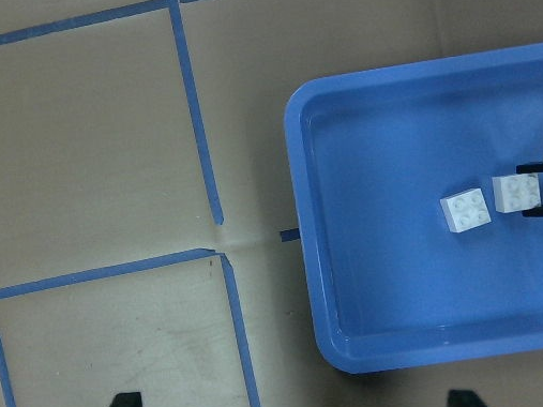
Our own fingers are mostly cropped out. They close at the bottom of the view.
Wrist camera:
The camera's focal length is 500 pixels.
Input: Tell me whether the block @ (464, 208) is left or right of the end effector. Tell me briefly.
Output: Right, as far as I can tell.
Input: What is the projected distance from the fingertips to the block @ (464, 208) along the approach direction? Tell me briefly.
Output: 29.2 centimeters ahead.
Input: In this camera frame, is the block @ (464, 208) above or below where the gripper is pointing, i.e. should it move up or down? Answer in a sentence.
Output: It has to go up to point at the block @ (464, 208).
